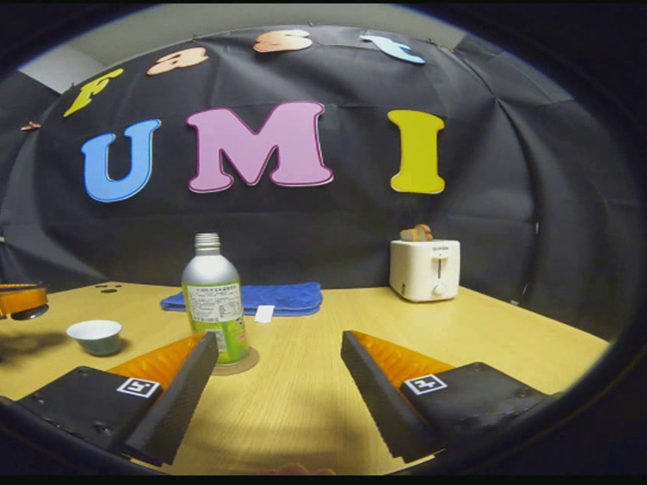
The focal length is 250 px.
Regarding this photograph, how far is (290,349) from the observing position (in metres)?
0.306

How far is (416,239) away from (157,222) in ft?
2.203

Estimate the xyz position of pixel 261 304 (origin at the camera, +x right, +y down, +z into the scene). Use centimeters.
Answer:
(-12.6, 14.6, 48.1)

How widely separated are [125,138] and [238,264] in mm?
544

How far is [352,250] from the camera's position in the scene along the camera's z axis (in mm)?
642

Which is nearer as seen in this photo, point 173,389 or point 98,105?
point 173,389

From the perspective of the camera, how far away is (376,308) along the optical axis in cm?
48.3

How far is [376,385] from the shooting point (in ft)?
0.298

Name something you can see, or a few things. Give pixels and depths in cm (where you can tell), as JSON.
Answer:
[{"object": "bottle", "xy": [213, 298], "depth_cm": 22.3}, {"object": "white toaster", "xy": [424, 269], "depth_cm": 47.2}, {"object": "teacup", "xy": [93, 335]}, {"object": "wooden table", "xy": [498, 332]}]

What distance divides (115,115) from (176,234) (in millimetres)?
495

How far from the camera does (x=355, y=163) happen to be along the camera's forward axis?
0.581 m

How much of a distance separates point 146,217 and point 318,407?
664 millimetres

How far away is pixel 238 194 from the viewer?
1.887 ft

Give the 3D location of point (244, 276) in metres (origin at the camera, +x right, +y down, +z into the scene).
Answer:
(-0.207, 0.103, 0.622)

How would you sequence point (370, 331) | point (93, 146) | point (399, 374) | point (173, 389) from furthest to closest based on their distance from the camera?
point (93, 146) > point (370, 331) > point (399, 374) > point (173, 389)

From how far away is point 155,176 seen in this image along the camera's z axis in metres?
0.527

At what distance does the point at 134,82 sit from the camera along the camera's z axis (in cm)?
42.7

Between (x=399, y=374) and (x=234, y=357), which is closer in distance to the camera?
(x=399, y=374)
